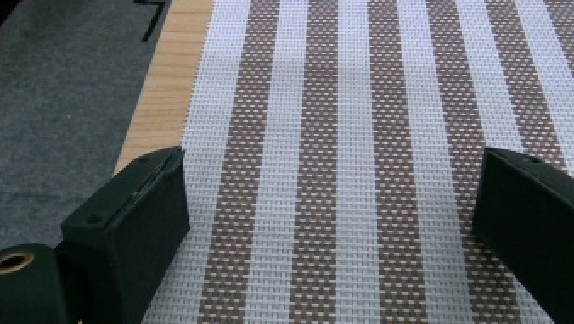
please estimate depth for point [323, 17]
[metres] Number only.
0.137

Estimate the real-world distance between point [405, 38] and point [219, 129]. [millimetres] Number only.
74

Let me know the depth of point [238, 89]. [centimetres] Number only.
12.4

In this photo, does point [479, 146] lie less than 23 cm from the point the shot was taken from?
Yes

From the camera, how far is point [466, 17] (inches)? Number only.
5.3

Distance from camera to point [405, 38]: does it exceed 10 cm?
Yes

